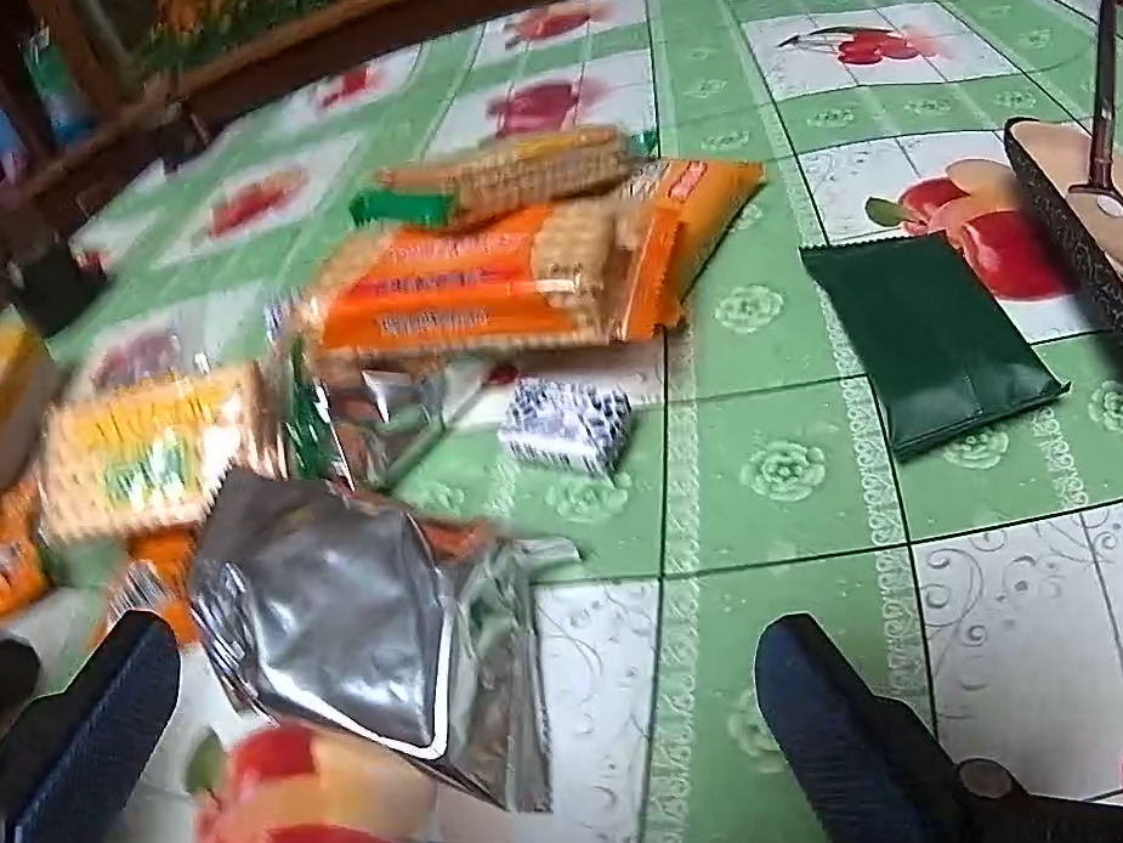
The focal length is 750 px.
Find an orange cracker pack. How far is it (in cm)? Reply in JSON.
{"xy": [553, 272], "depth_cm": 20.3}
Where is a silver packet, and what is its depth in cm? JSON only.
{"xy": [364, 617], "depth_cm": 16.0}
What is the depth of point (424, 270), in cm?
22.7
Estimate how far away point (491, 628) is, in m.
0.16
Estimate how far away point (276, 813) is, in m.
0.16
